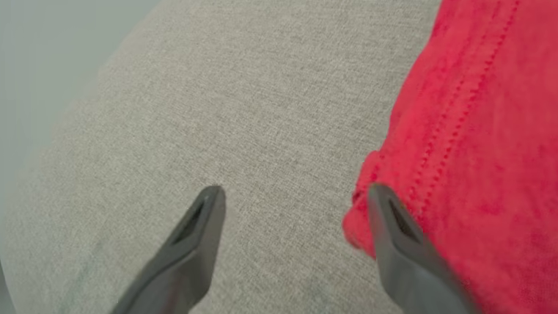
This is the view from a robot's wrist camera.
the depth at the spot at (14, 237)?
Roughly 31.4 centimetres.
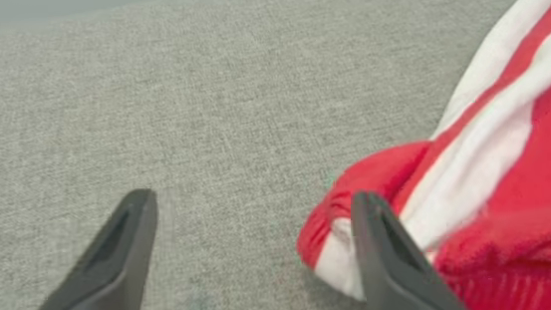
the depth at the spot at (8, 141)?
Roughly 18.3 centimetres.
